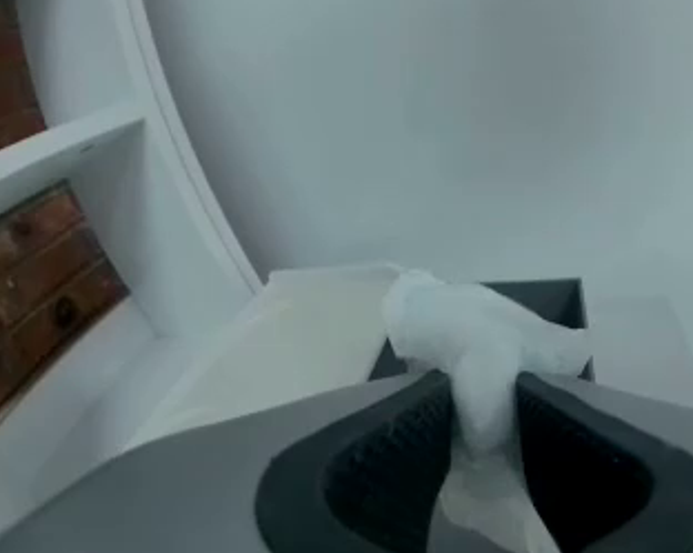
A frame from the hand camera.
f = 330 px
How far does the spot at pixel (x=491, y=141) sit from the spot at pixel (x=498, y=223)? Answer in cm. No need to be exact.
11
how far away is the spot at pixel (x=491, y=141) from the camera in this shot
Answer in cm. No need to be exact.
32
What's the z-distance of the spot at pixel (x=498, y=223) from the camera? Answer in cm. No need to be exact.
38
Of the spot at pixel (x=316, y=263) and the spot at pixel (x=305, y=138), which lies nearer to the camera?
spot at pixel (x=305, y=138)
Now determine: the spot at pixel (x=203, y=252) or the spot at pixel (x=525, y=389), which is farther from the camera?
spot at pixel (x=203, y=252)
